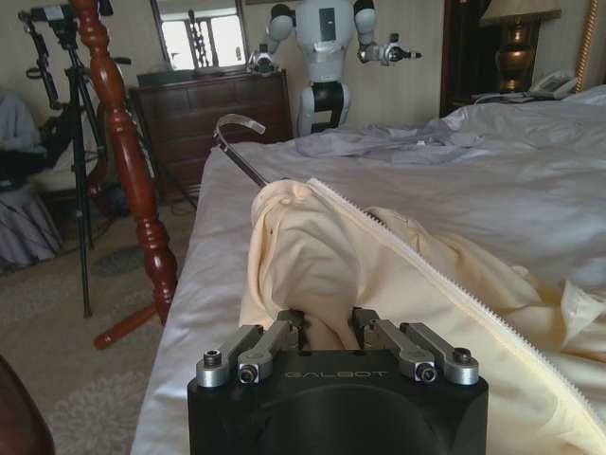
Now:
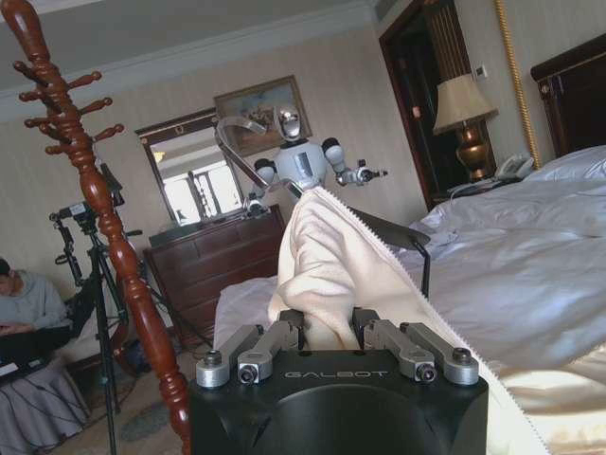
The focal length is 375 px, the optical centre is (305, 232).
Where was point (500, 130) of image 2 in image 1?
[552, 39]
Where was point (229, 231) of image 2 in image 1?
[227, 89]
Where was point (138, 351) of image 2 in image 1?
[116, 195]
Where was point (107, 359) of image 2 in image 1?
[82, 193]
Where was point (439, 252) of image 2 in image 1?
[459, 154]
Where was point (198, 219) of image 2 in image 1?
[193, 67]
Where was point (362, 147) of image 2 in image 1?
[393, 21]
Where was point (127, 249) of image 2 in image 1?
[112, 71]
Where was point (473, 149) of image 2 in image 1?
[516, 54]
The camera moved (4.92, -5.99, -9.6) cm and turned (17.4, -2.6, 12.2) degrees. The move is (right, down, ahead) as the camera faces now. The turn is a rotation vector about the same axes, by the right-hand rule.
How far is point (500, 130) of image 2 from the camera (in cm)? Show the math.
In image 1: (552, 39)
Lens distortion: small
Corrected for the turn = (552, 39) rotated by (-17.4, 2.6, -12.2) degrees = (515, 120)
Shift in x = 515 - 500 = 15 px
Pixels from centre = 515 - 305 = 210 px
Depth = (focal length * move right - pixels from centre * move ahead) / shift = (375 * 4.92 - 210 * (-9.6)) / 15 = (1845 - (-2016)) / 15 = 3861 / 15 = 257.4 cm
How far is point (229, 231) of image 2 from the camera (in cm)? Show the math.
In image 1: (227, 89)
Lens distortion: small
Corrected for the turn = (227, 89) rotated by (-17.4, 2.6, -12.2) degrees = (234, 225)
Shift in y = 225 - 231 = -6 px, too small to triangulate
Depth ~ 314.0 cm
